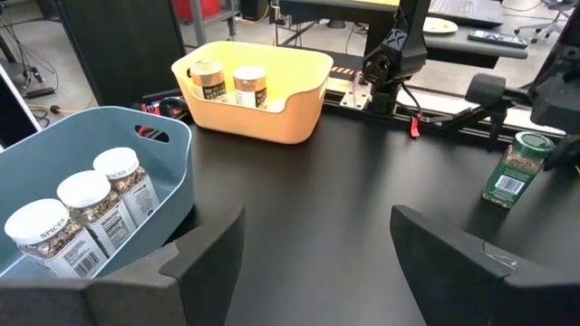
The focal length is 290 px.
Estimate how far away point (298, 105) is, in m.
0.49
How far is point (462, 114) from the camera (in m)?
0.55
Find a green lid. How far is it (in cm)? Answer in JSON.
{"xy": [532, 144], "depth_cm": 37.7}
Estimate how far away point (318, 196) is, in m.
0.46
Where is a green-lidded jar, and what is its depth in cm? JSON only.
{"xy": [518, 167], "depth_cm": 39.1}
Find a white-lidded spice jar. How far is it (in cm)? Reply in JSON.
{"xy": [51, 236], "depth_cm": 27.5}
